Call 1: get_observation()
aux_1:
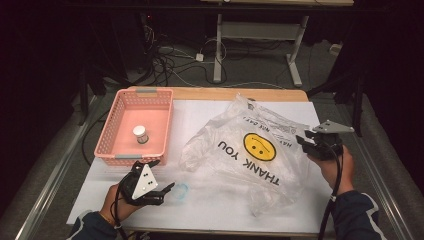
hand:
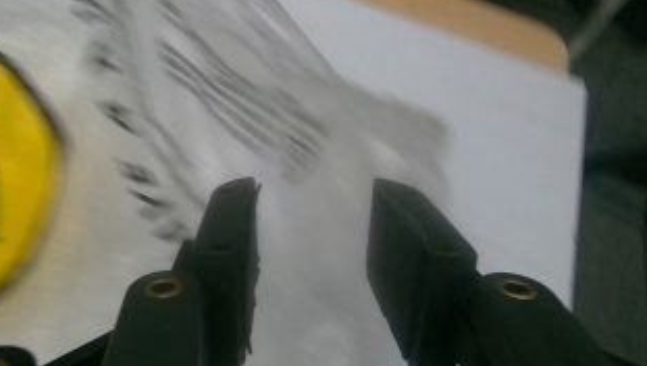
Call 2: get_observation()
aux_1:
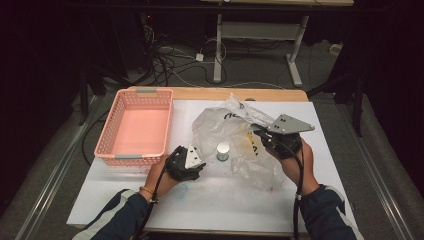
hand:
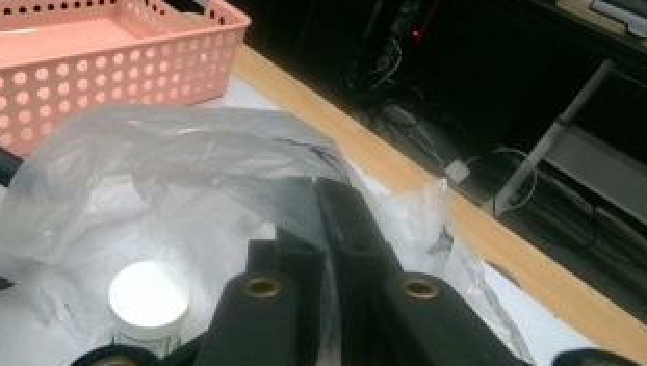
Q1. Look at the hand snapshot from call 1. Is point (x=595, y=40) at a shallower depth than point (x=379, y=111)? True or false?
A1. false

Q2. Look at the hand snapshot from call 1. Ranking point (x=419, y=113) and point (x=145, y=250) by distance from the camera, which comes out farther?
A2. point (x=419, y=113)

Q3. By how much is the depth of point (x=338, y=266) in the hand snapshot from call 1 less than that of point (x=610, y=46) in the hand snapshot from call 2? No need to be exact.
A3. 29 in

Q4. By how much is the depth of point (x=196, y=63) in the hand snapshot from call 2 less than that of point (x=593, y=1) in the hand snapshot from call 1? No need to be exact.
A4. 49 in

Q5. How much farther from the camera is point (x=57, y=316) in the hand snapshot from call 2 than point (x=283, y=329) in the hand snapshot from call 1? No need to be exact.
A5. 3 in

